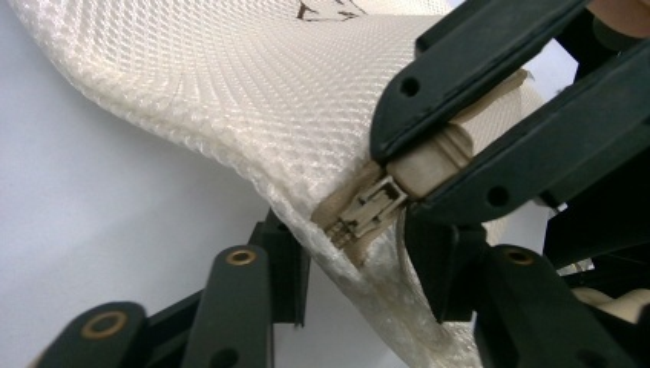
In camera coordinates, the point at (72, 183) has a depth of 9.4 centimeters.
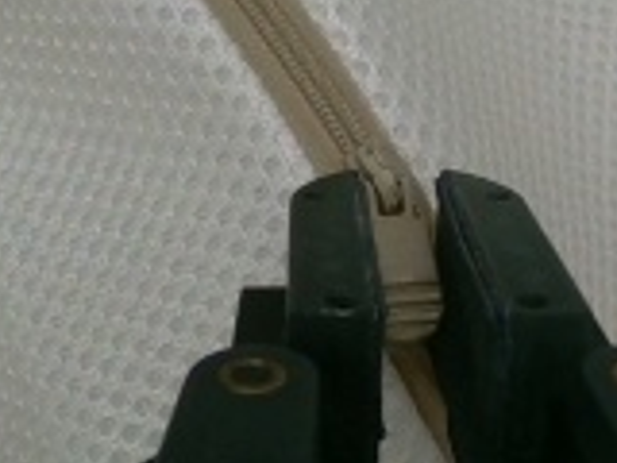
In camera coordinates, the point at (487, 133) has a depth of 13.7 centimeters.
